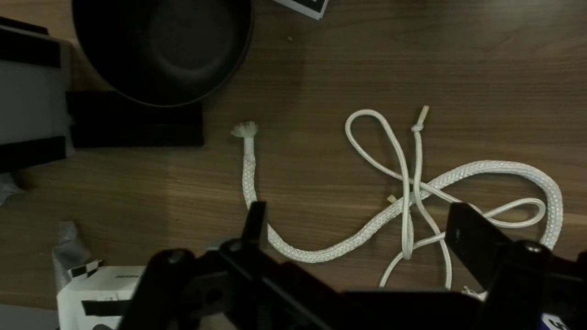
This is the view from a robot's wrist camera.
the surface at <114, 234> ↔ the surface at <290, 107> distance ... 28 cm
the surface at <425, 165> distance from lens ... 38 cm
the surface at <378, 56> z distance from camera ... 36 cm
depth of the surface at <355, 47> ... 36 cm
3D distance between the surface at <425, 165> and the surface at <378, 56> ... 13 cm
which farther the surface at <114, 234> or the surface at <363, 109> ... the surface at <114, 234>
